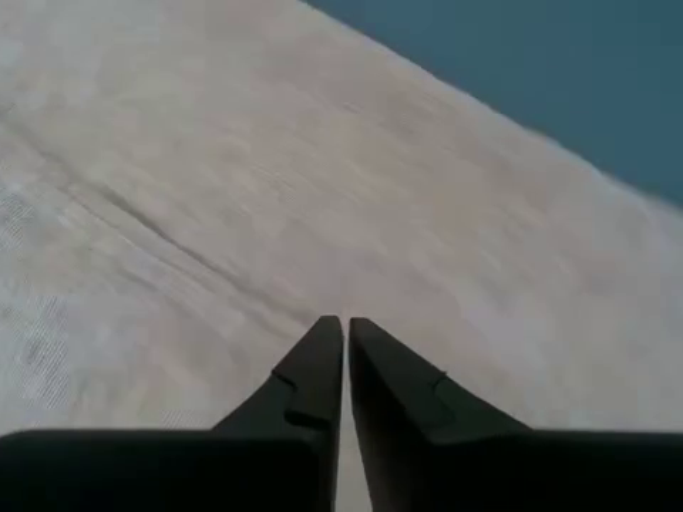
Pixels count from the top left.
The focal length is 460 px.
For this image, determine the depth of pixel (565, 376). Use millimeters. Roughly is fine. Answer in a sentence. The distance between the lens and pixel (565, 376) is 173 mm.
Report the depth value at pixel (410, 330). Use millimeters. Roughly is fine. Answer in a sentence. The camera is separated from pixel (410, 330) by 173 mm.
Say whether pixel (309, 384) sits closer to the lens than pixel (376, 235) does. Yes.
